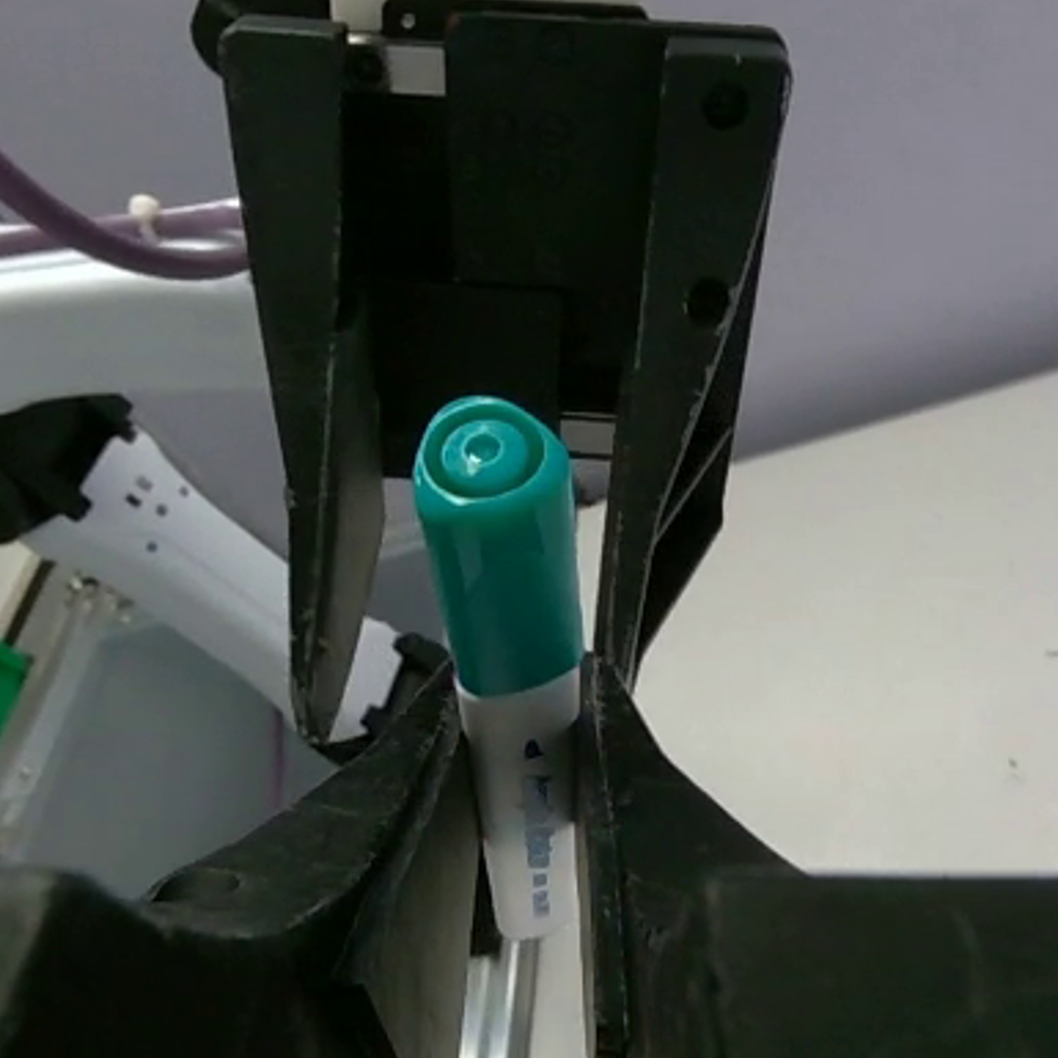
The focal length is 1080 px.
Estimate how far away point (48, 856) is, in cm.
88.0
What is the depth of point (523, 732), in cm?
11.7
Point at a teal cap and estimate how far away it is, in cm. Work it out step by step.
Pixel: (487, 474)
Opposite edges: (431, 553), (572, 536)
Span in the image = √((572 - 431)² + (553 - 536)²) = 142 px
Actual span ≈ 1.2 cm
Depth = focal length × actual span / span in the image = 1080 × 1.2 / 142 = 9.1 cm
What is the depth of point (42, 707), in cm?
102.2
